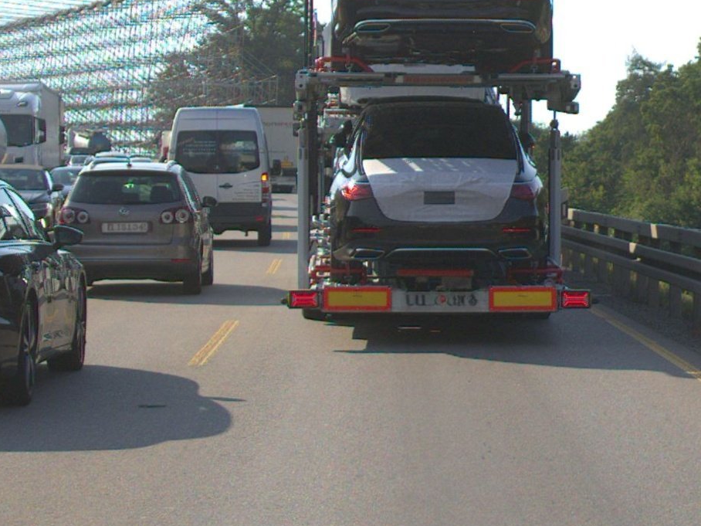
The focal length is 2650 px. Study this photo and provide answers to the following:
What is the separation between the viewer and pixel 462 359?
20.6 meters

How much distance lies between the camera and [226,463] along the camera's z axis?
44.7 ft

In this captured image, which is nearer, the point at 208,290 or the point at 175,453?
the point at 175,453

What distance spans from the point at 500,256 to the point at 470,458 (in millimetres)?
7915

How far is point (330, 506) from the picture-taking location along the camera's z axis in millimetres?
11991

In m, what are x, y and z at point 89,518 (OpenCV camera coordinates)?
(-1.12, 1.10, 11.52)

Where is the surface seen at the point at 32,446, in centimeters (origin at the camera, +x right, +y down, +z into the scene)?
(-175, 101, 1477)

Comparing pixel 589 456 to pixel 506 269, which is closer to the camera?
pixel 589 456

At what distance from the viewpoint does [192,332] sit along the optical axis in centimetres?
2395

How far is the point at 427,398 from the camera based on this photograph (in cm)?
1731

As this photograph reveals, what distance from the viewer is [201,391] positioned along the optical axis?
58.2 feet

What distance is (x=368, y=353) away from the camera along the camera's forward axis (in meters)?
21.0

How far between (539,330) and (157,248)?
7597 mm

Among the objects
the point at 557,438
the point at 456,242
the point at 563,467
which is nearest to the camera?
the point at 563,467

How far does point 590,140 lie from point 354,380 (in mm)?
7161

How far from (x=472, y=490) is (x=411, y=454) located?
5.15ft

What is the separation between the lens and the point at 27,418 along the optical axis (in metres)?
16.0

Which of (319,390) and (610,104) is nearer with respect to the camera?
(319,390)

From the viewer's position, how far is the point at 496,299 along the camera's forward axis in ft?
71.3

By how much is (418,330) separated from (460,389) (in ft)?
20.1

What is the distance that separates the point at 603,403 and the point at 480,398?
0.84 metres

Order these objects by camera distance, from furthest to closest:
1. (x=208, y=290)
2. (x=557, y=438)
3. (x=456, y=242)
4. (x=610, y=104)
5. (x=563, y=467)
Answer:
1. (x=208, y=290)
2. (x=610, y=104)
3. (x=456, y=242)
4. (x=557, y=438)
5. (x=563, y=467)

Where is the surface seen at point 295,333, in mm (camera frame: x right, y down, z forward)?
(-498, 629, 23868)
